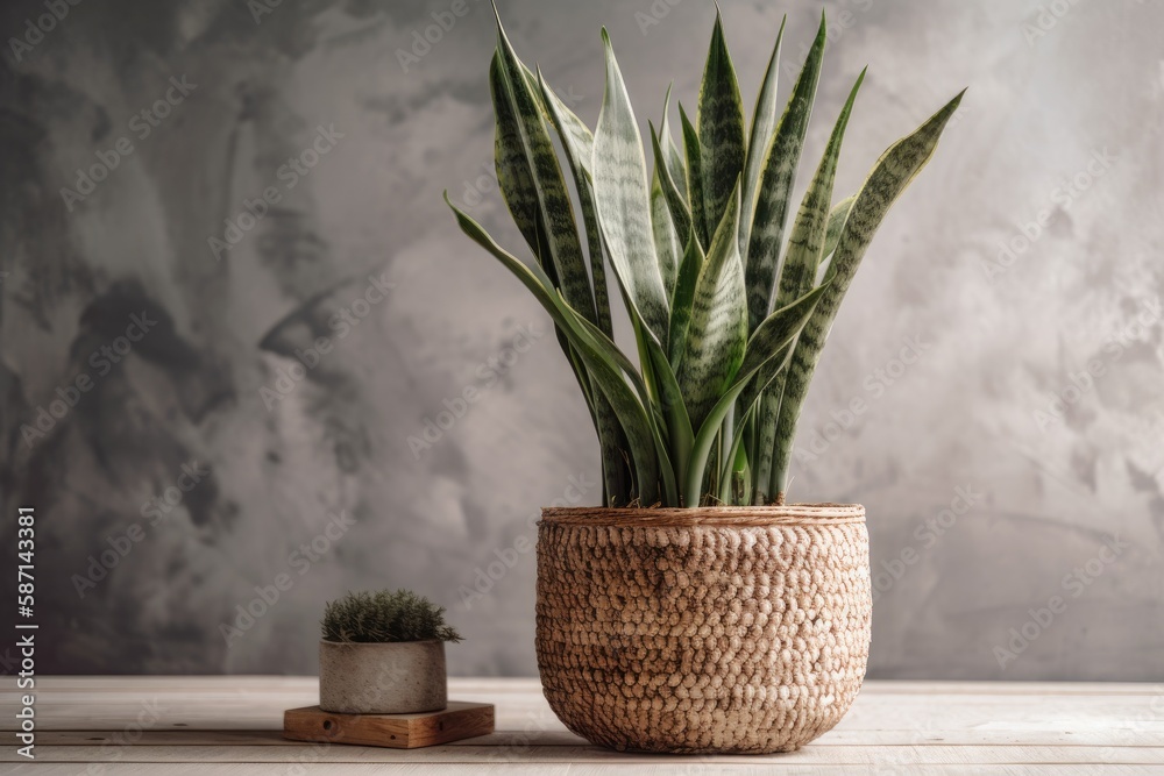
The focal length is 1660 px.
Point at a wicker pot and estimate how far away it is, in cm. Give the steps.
Position in the image: (702, 624)
Edges: (537, 633), (870, 619)
Size in pixels = sqrt((870 - 537)^2 + (633 - 619)^2) = 333 px
Real size: about 22.6 cm
Depth = focal length * real size / size in pixels = 1660 * 22.6 / 333 = 112.7 cm
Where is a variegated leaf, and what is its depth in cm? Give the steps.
Position in the image: (801, 283)
Edges: (756, 496), (864, 73)
Size in pixels = sqrt((864 - 756)^2 + (496 - 73)^2) = 437 px
Real size: about 31.0 cm
Depth = focal length * real size / size in pixels = 1660 * 31.0 / 437 = 117.8 cm
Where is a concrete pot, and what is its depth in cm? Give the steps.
Position in the image: (382, 677)
Edges: (319, 677), (446, 677)
Size in pixels = 446 - 319 = 127 px
Real size: about 9.3 cm
Depth = focal length * real size / size in pixels = 1660 * 9.3 / 127 = 121.6 cm
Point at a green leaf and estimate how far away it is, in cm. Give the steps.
Position in the image: (586, 198)
Edges: (540, 72), (620, 505)
Size in pixels = sqrt((620 - 540)^2 + (505 - 72)^2) = 440 px
Real size: about 32.0 cm
Depth = focal length * real size / size in pixels = 1660 * 32.0 / 440 = 120.7 cm
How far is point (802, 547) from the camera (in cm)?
113.3
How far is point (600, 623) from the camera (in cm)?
113.4
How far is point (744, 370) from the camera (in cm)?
112.4
